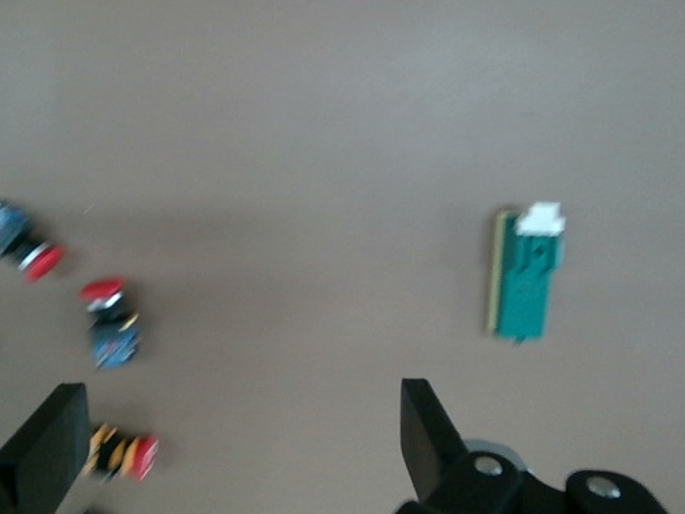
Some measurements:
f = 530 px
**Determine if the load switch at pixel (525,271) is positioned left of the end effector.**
No

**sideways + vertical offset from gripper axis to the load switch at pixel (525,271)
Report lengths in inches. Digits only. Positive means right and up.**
(9.3, -1.5)

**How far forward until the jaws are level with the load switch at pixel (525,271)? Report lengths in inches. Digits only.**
12.6

